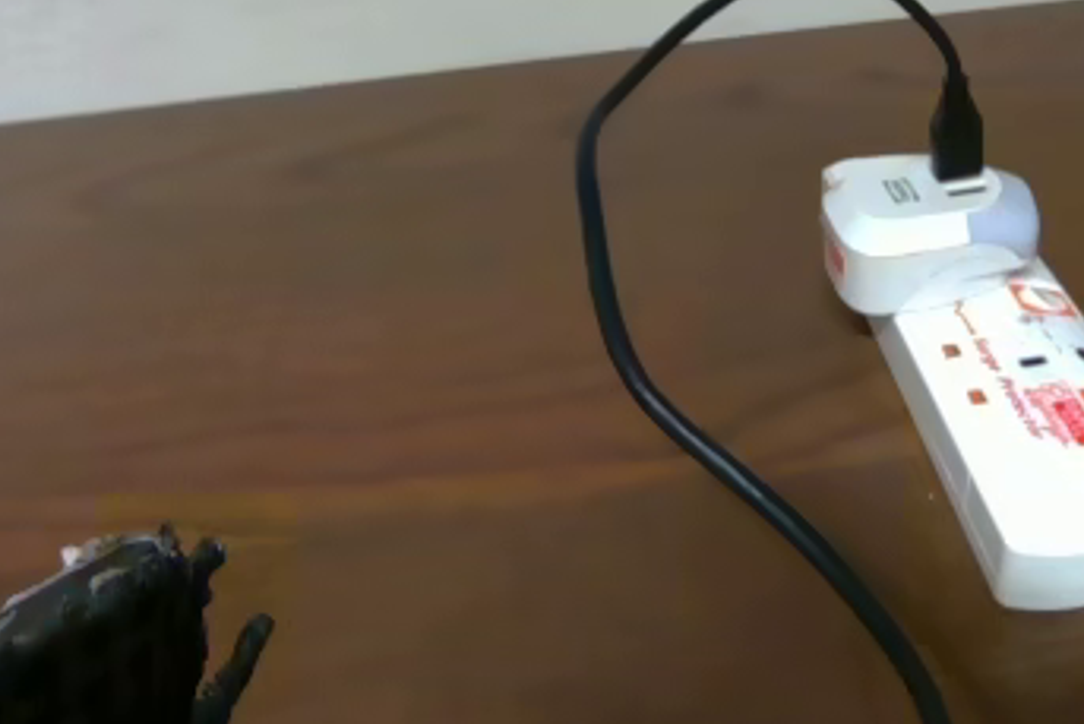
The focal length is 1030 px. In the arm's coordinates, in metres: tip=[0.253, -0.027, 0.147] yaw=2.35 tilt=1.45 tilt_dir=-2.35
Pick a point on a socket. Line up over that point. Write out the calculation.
Socket: pixel (1035, 428)
Where the gripper would land: below the image
Gap right in the image ≈ 0.085 m
Gap up in the image ≈ 0.157 m
Image right, in the arm's axes = (cos(yaw), sin(yaw)) = (cos(2.35), sin(2.35)) = (-0.703, 0.711)
Image up, in the arm's axes = (-sin(yaw), cos(yaw)) = (-0.711, -0.703)
Move = gap right × image right + gap up × image up = 0.085 × (-0.703, 0.711) + 0.157 × (-0.711, -0.703) = (-0.171, -0.050) m
New position = tip + move = (0.253, -0.027) + (-0.171, -0.050) = (0.082, -0.077) m
Length of the move = √((-0.171)² + (-0.050)²) = 0.178 m
Lined up before moving (within 0.02 m)? 0.178 ≥ 0.02, so no
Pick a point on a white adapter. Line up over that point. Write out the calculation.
White adapter: pixel (908, 222)
Where the gripper would land: below the image
Gap right in the image ≈ 0.059 m
Gap up in the image ≈ 0.222 m
Image right, in the arm's axes = (cos(yaw), sin(yaw)) = (cos(2.35), sin(2.35)) = (-0.703, 0.711)
Image up, in the arm's axes = (-sin(yaw), cos(yaw)) = (-0.711, -0.703)
Move = gap right × image right + gap up × image up = 0.059 × (-0.703, 0.711) + 0.222 × (-0.711, -0.703) = (-0.199, -0.114) m
New position = tip + move = (0.253, -0.027) + (-0.199, -0.114) = (0.054, -0.141) m
Length of the move = √((-0.199)² + (-0.114)²) = 0.229 m
Lined up before moving (within 0.02 m)? 0.229 ≥ 0.02, so no
